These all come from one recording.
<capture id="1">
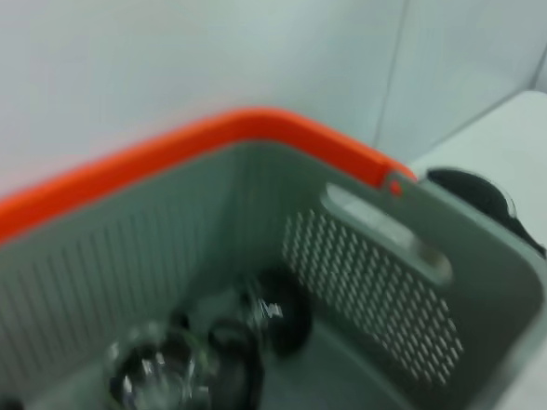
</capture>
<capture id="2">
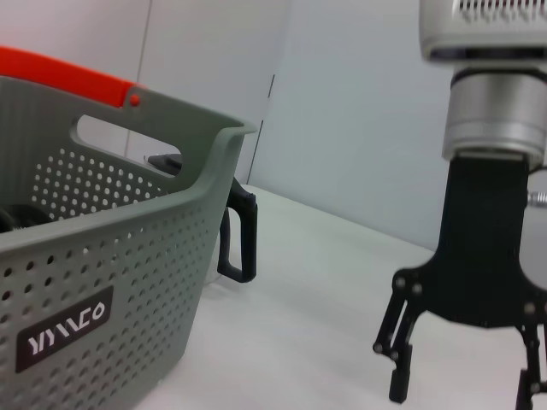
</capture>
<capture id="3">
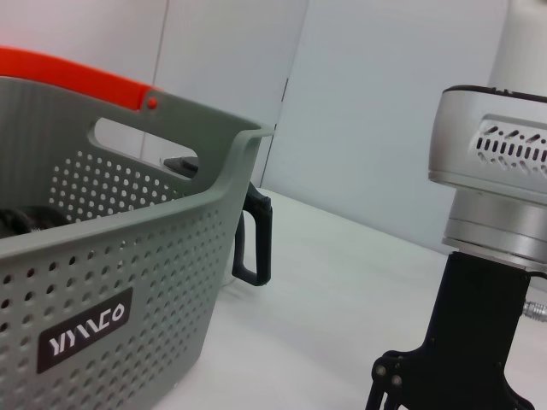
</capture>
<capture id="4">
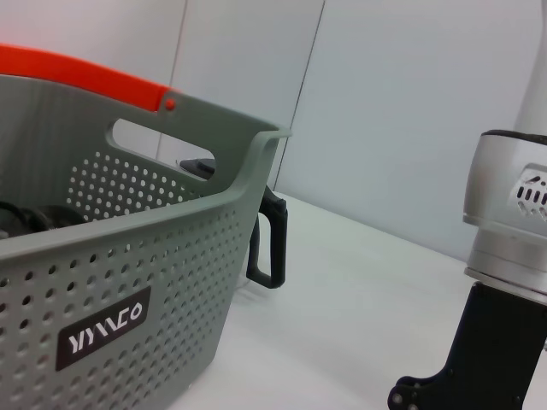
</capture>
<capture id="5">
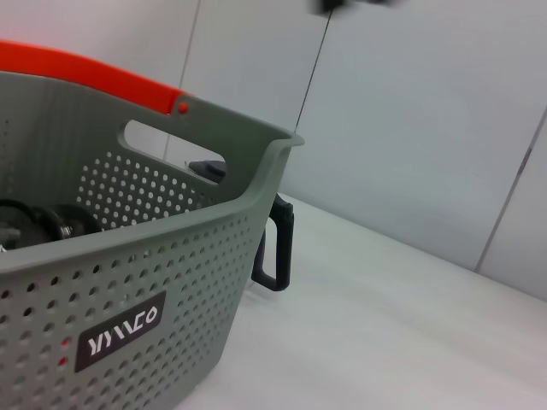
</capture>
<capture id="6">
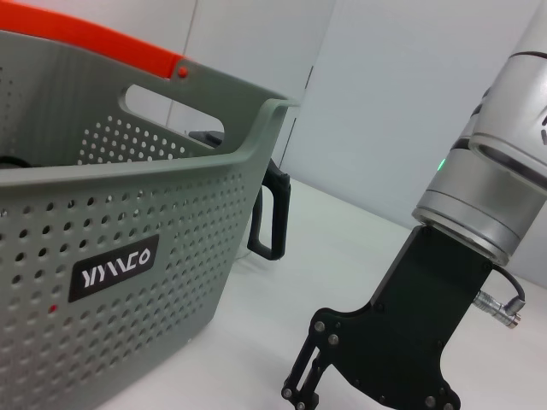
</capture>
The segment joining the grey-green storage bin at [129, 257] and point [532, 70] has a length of 22.0 cm.
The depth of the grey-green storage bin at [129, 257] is 26.4 cm.
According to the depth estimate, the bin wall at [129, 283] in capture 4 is 24.6 cm from the camera.
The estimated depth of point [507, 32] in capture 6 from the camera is 83.0 cm.
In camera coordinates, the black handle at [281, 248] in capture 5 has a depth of 52.8 cm.
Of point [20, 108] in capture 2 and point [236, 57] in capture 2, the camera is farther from point [236, 57] in capture 2.
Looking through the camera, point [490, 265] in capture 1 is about 34.1 cm away.
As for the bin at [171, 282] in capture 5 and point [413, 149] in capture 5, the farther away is point [413, 149] in capture 5.
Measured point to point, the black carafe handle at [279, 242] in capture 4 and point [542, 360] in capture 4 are 33.7 cm apart.
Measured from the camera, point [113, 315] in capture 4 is 24.4 cm away.
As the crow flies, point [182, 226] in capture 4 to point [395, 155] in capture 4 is 71.1 cm.
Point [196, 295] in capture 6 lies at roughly 36.0 cm from the camera.
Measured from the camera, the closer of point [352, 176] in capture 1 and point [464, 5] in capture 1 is point [352, 176] in capture 1.
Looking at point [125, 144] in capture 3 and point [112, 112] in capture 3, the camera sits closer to point [112, 112] in capture 3.
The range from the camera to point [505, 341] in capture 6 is 59.6 cm.
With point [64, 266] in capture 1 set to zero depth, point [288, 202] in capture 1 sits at 7.5 cm.
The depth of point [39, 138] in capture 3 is 46.2 cm.
